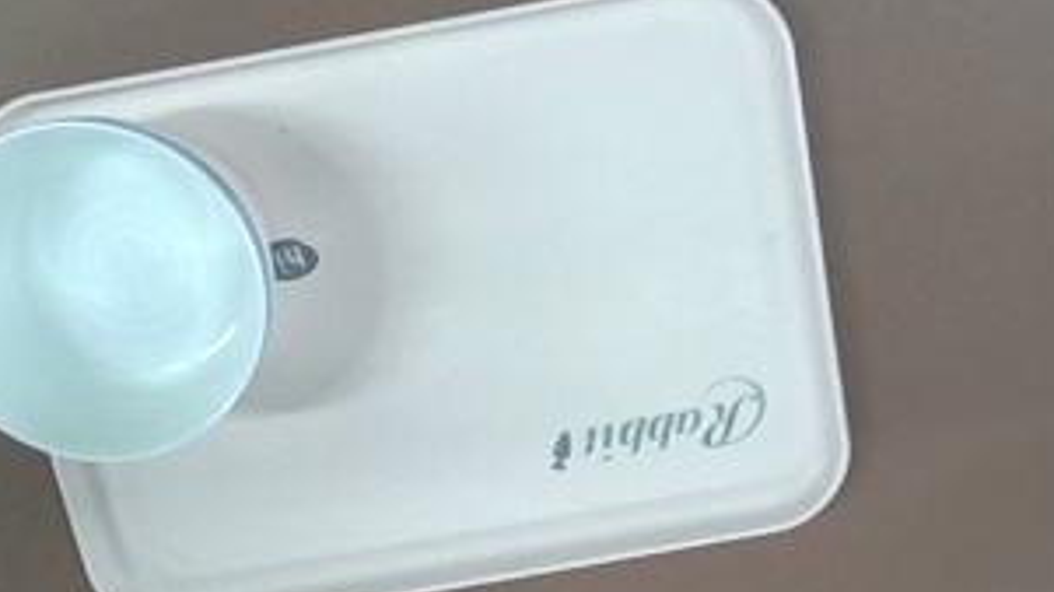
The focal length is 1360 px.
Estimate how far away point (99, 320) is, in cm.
50.1
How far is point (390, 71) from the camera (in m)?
0.497
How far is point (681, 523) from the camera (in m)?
0.547
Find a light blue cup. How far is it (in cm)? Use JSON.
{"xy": [89, 264], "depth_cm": 49.6}
